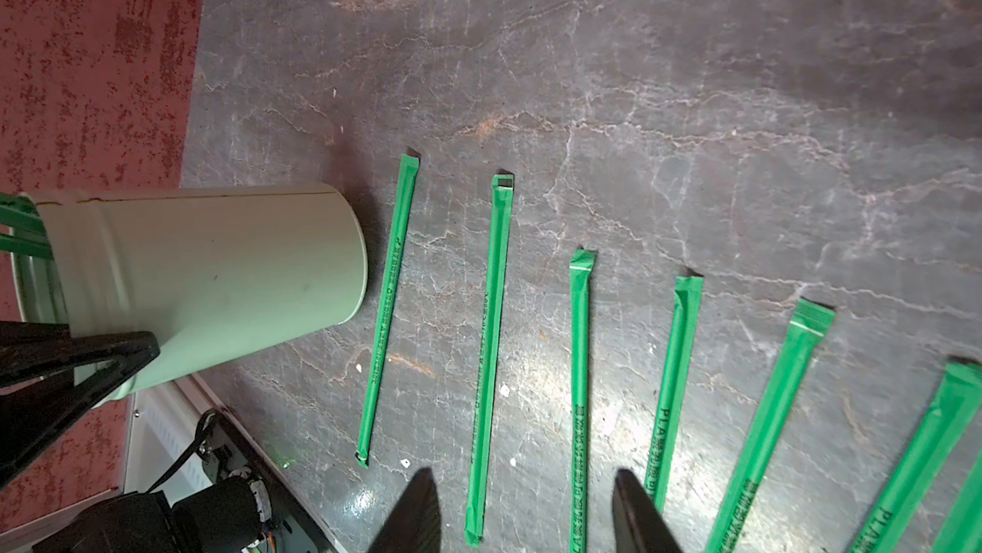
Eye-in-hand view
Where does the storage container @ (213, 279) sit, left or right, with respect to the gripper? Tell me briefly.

left

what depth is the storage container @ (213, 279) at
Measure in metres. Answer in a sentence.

That's 0.245m.

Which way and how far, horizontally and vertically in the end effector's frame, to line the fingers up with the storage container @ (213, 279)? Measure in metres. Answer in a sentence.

Move the gripper 0.176m to the left and 0.036m down.

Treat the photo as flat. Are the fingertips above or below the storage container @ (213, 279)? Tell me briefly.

The fingertips appear below the storage container @ (213, 279) in the photo.

